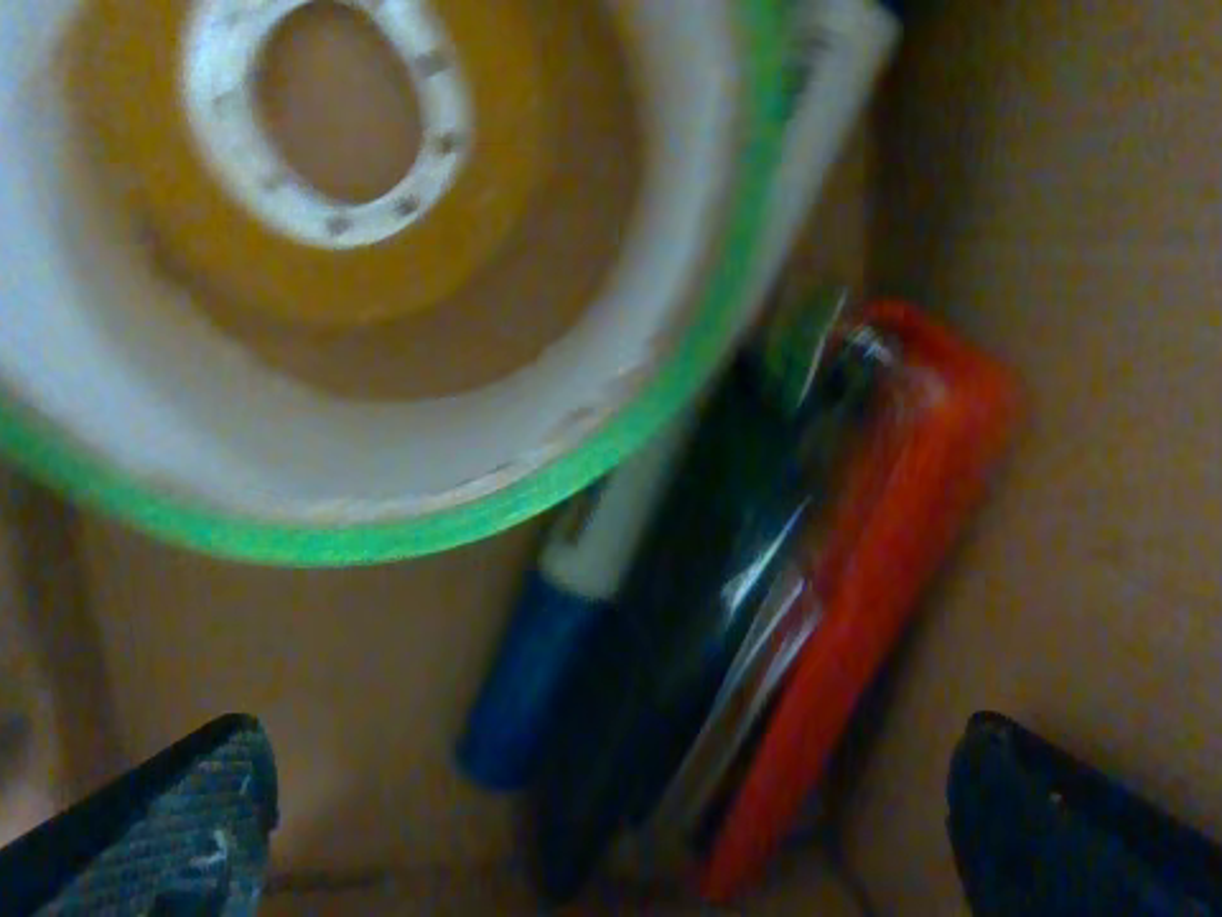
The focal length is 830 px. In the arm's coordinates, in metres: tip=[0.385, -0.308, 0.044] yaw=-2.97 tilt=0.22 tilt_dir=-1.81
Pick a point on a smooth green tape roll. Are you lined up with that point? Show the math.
Smooth green tape roll: pixel (288, 546)
Spot straight below the gripper: (593, 611)
Offset right in the image ≈ -0.034 m
Offset up in the image ≈ 0.026 m
Image right, in the arm's axes = (cos(yaw), sin(yaw)) = (cos(-2.97), sin(-2.97)) = (-0.985, -0.171)
Image up, in the arm's axes = (-sin(yaw), cos(yaw)) = (0.171, -0.985)
Move = offset right × image right + offset up × image up = -0.034 × (-0.985, -0.171) + 0.026 × (0.171, -0.985) = (0.038, -0.020) m
New position = tip + move = (0.385, -0.308) + (0.038, -0.020) = (0.423, -0.328) m
Distance to move = √(0.038² + (-0.020)²) = 0.043 m
Lined up (within 0.02 m)? 0.043 ≥ 0.02, so no
